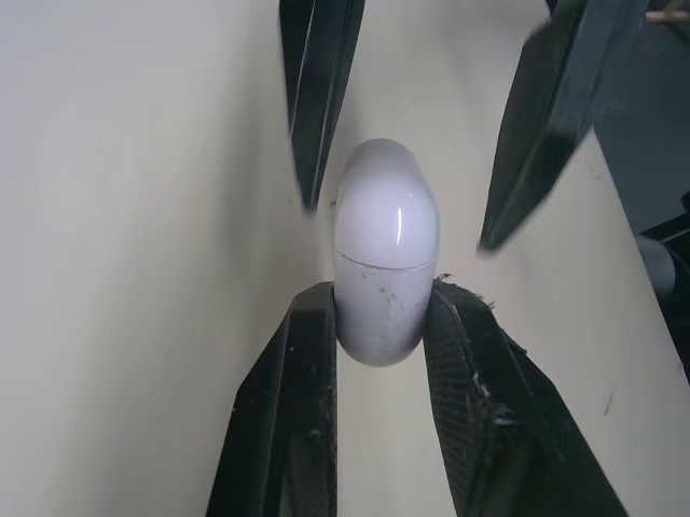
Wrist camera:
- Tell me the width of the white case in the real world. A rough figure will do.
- 2 cm
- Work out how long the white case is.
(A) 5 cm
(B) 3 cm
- A
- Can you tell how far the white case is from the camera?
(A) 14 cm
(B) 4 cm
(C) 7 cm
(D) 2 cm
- C
